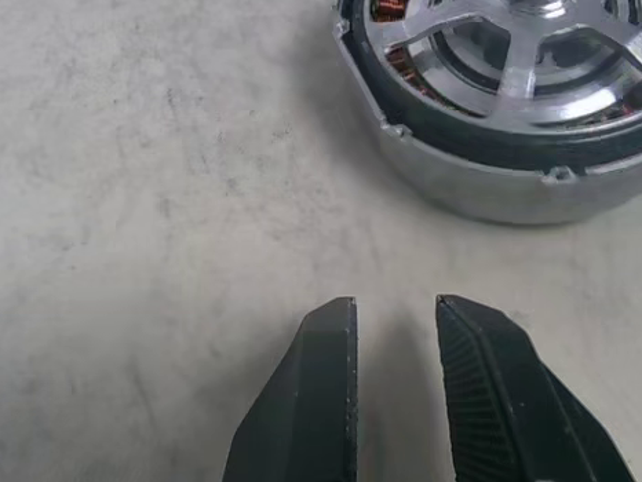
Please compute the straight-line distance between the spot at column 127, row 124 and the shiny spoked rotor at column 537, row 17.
I'd say 0.091 metres.
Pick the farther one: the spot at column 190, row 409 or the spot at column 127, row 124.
I think the spot at column 127, row 124.
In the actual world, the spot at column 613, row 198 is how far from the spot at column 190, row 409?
I'd say 0.092 metres.
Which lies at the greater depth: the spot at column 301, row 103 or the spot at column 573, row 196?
The spot at column 301, row 103, I'd say.
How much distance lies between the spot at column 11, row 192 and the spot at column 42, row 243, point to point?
I'd say 0.015 metres.
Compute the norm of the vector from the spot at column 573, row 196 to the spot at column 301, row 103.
0.066 metres
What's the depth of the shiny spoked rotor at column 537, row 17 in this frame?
Close to 0.106 metres.
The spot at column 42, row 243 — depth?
Maybe 0.109 metres.
